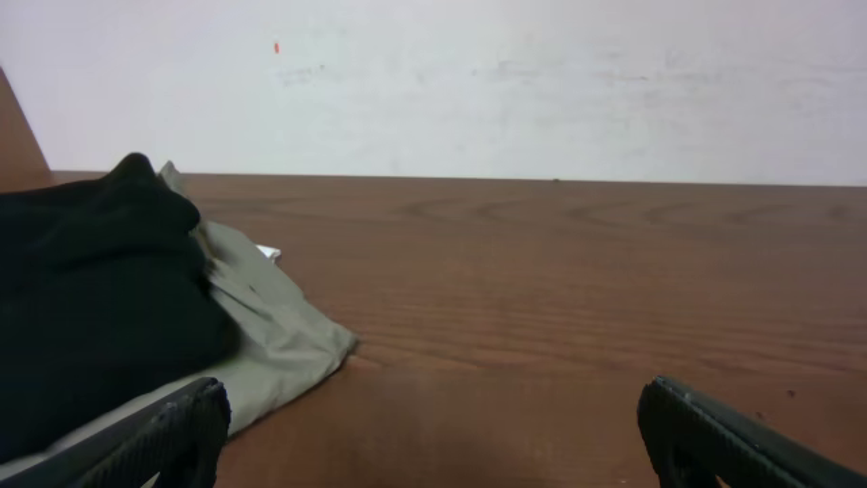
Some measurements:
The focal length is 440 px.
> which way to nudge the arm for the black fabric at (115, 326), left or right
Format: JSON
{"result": "left"}
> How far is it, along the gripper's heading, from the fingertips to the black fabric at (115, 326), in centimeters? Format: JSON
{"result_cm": 12.5}
